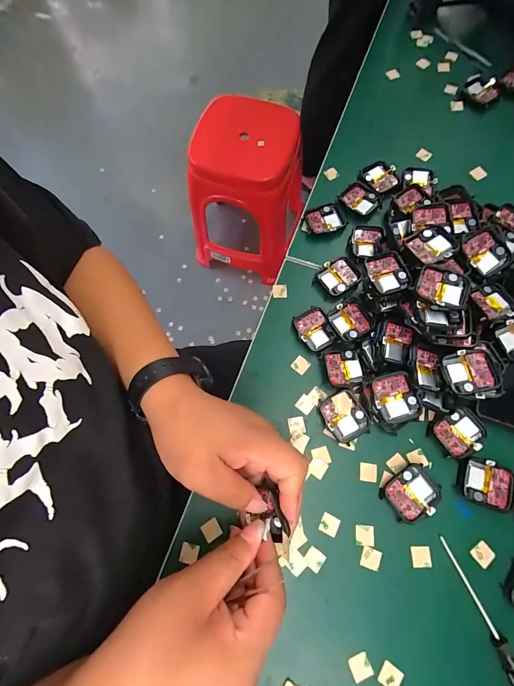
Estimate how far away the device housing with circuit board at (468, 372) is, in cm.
27.8
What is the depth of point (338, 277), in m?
0.335
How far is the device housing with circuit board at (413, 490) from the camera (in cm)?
27.4
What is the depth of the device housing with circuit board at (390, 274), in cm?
29.9
